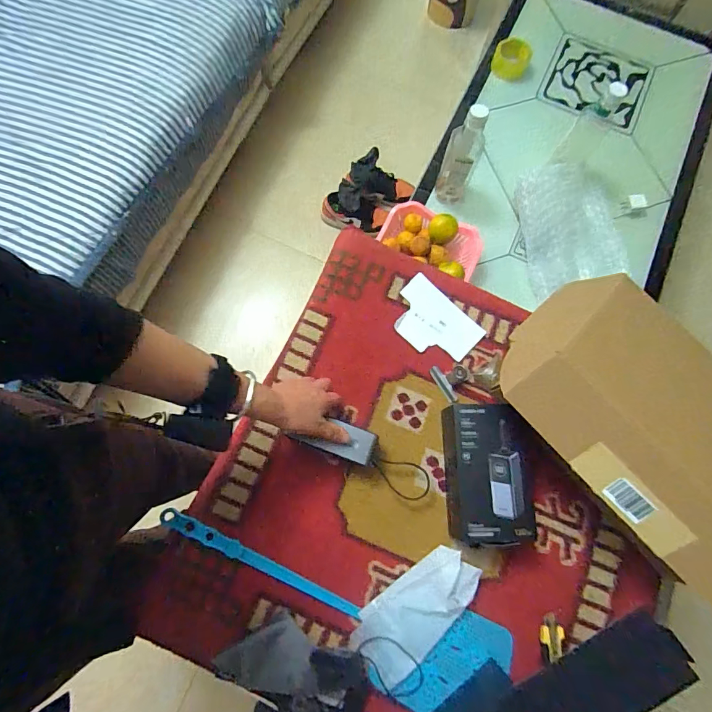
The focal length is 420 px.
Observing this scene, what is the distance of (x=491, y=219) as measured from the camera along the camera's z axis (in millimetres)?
1040

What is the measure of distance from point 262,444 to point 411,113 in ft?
5.272

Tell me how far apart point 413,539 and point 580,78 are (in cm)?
136.4

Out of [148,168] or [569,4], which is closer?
[148,168]

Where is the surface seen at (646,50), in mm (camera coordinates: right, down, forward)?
(855, -901, 1226)

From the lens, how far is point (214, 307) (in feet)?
5.098

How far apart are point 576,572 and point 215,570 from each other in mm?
521

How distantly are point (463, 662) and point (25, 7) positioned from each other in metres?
1.886

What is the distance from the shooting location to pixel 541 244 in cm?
100.9

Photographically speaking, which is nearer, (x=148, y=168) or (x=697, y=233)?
(x=148, y=168)

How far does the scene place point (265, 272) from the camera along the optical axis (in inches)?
60.99

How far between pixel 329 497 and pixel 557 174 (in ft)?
3.047

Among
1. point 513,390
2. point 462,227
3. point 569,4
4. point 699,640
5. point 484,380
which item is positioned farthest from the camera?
point 699,640

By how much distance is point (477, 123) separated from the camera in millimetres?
856

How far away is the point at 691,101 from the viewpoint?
1336mm

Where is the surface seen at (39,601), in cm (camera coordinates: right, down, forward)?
(-38.2, 29.6, 50.2)

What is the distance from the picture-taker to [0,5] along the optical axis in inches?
45.47

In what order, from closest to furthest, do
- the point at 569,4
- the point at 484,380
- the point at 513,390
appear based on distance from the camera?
the point at 513,390
the point at 484,380
the point at 569,4

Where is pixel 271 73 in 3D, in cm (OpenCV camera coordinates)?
(-30.8, -102.3, 150.5)

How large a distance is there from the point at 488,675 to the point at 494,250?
85.8 centimetres

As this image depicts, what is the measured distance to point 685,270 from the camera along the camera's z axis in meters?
1.593

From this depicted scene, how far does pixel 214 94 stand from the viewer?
1325mm

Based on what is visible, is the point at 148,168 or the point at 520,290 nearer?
the point at 520,290
